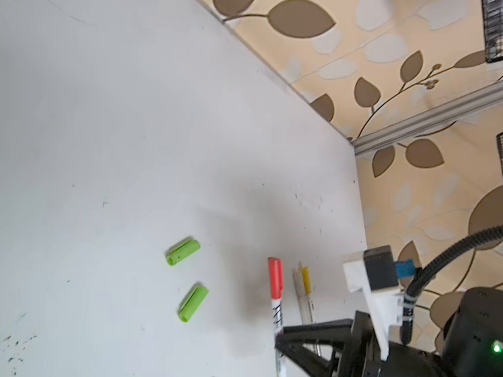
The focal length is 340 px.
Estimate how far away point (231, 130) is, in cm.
47.5
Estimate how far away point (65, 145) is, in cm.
28.4
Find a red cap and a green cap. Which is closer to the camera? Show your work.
Red cap: pixel (275, 268), depth ≈ 39.6 cm
Green cap: pixel (198, 293), depth ≈ 35.8 cm
Compare the depths: 35.8 < 39.6
Answer: green cap
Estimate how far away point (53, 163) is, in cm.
27.3
